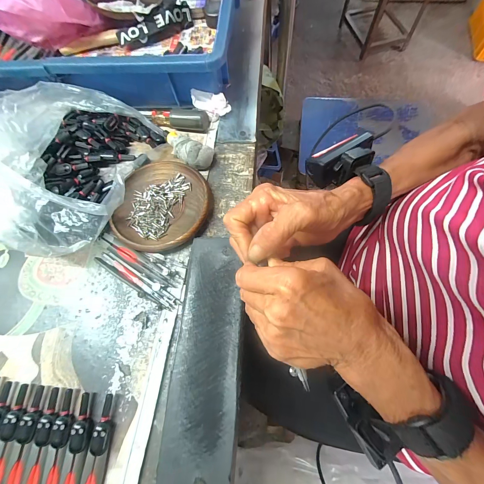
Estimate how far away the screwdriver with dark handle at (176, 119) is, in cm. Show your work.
Edge pixels: (150, 115), (210, 122)
Physical size ≈ 8.0 cm
Apparent size = √((210 - 150)² + (122 - 115)²) = 60 px
Focal length ≈ 250 px
Depth = focal length · physical size / apparent size = 250 · 8.0 / 60 = 33.3 cm
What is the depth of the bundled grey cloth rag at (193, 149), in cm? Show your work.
Edge pixels: (166, 138), (212, 161)
Physical size ≈ 6.5 cm
Apparent size = √((212 - 166)² + (161 - 138)²) = 51 px
Depth = focal length · physical size / apparent size = 250 · 6.5 / 51 = 31.9 cm
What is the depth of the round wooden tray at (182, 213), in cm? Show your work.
Edge pixels: (113, 212), (212, 211)
Physical size ≈ 11.5 cm
Apparent size = √((212 - 113)² + (212 - 211)²) = 99 px
Depth = focal length · physical size / apparent size = 250 · 11.5 / 99 = 29.0 cm
